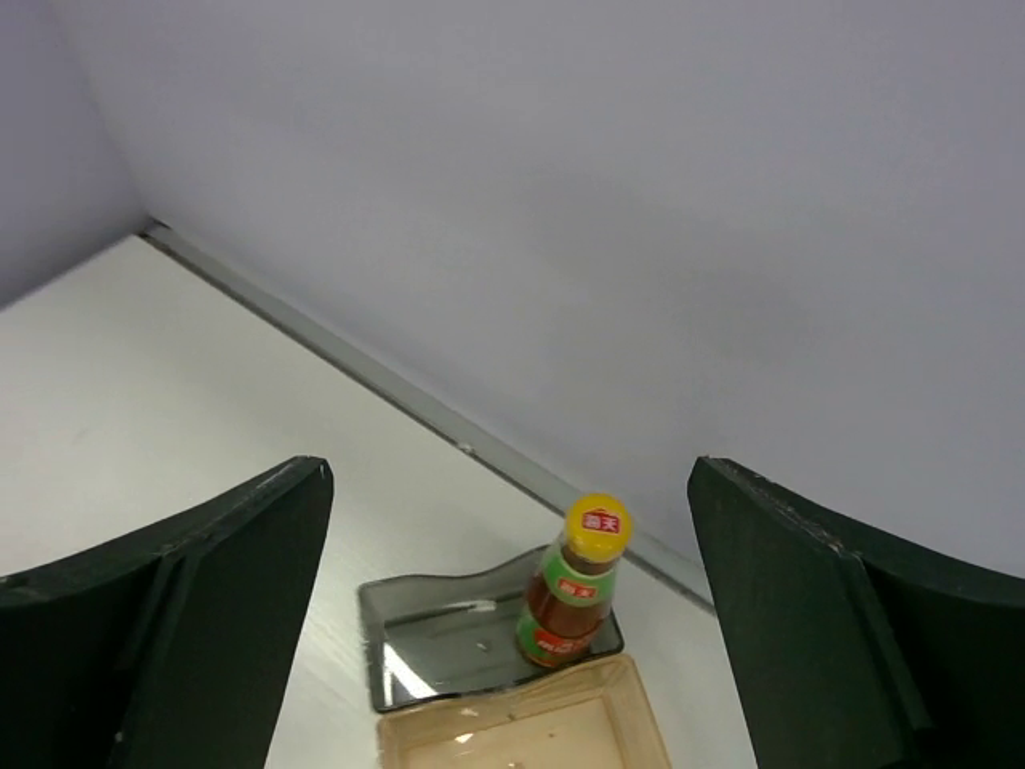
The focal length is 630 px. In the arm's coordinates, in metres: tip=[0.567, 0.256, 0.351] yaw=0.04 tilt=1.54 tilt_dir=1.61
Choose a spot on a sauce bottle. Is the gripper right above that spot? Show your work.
Sauce bottle: at (570, 585)
Spot straight below the gripper: (470, 744)
Offset right in the image ~ 0.048 m
Offset up in the image ~ 0.051 m
Image right, in the arm's axes = (cos(yaw), sin(yaw)) = (cos(0.04), sin(0.04)) = (0.999, 0.040)
Image up, in the arm's axes = (-sin(yaw), cos(yaw)) = (-0.040, 0.999)
Move = offset right * image right + offset up * image up = 0.048 * (0.999, 0.040) + 0.051 * (-0.040, 0.999) = (0.046, 0.053) m
New position = tip + move = (0.567, 0.256) + (0.046, 0.053) = (0.613, 0.309) m
Length of the move = sqrt(0.046**2 + 0.053**2) = 0.070 m
Lined up (within 0.02 m)? 0.070 >= 0.02, so no
